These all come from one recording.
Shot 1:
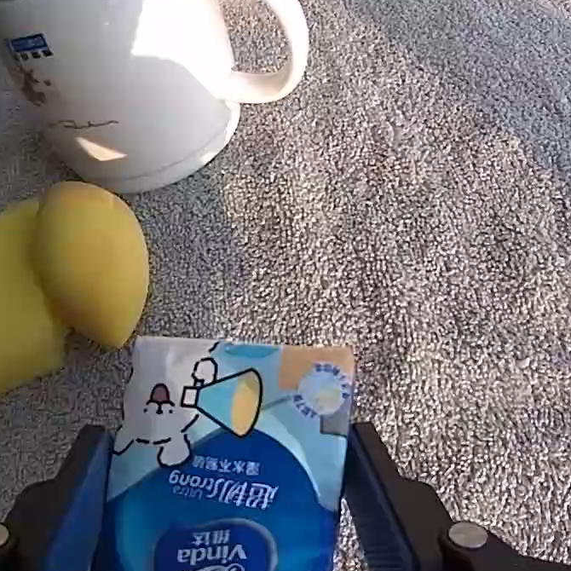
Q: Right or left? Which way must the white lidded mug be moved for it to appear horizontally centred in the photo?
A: right
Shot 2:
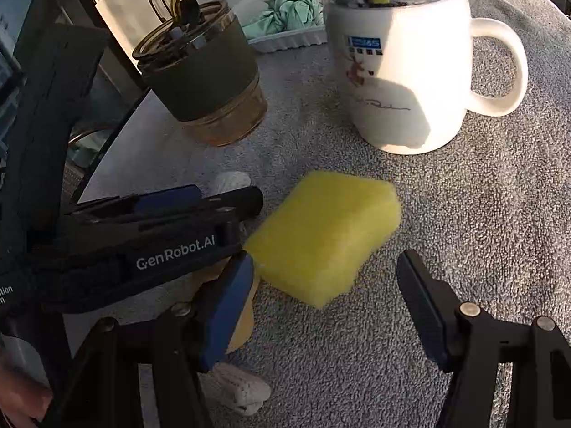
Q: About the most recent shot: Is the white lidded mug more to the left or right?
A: right
